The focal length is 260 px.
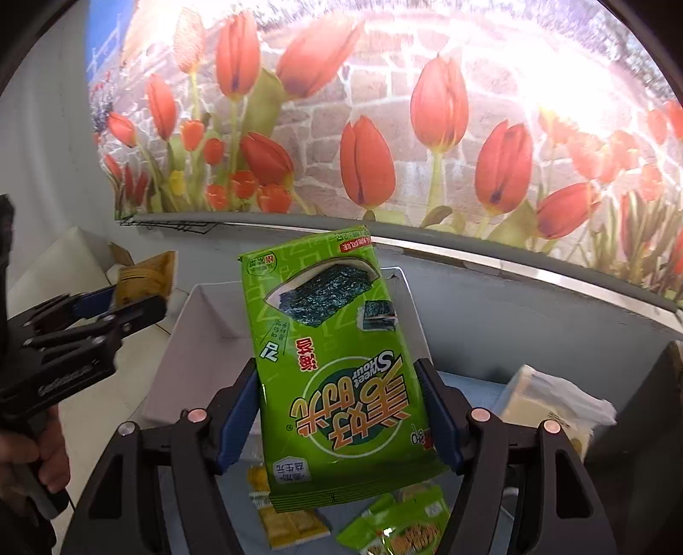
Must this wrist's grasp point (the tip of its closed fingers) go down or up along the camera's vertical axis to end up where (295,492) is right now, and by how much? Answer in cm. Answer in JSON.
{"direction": "down", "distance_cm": 4.1}

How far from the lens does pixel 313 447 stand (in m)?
0.089

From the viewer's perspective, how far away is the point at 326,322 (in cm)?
11.6

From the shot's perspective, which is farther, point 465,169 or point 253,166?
point 253,166

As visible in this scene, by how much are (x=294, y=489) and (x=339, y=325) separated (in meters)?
0.073

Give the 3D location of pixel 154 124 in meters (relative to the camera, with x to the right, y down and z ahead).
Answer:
(-0.330, -0.307, 0.312)

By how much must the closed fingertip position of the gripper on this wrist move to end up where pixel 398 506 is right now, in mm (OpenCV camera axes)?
(58, 171, 61)

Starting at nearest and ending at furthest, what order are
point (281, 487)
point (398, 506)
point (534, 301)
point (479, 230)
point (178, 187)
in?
point (281, 487)
point (398, 506)
point (479, 230)
point (534, 301)
point (178, 187)

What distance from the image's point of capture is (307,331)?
0.115m

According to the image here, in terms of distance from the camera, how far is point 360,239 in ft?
0.442

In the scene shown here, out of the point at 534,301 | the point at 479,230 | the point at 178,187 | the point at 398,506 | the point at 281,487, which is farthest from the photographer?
the point at 178,187

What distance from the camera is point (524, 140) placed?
0.545 feet

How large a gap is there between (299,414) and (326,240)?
0.086 meters

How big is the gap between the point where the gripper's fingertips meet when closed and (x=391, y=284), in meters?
0.227

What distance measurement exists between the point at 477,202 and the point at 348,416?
238mm

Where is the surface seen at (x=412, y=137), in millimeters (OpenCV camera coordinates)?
(73, -154, 217)

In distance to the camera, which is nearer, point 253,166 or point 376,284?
point 376,284

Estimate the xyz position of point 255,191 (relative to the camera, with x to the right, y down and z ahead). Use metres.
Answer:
(-0.110, -0.139, 0.321)

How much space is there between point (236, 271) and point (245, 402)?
501 mm

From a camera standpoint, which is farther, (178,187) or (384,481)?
(178,187)

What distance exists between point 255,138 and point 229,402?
311 mm

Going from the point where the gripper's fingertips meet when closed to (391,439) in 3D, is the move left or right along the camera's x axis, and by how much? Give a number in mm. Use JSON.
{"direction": "right", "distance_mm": 19}

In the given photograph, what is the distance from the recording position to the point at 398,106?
200 millimetres

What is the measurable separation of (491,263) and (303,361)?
30.9 cm

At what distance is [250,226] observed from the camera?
1.447ft

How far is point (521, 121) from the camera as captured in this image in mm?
156

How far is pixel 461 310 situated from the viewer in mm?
364
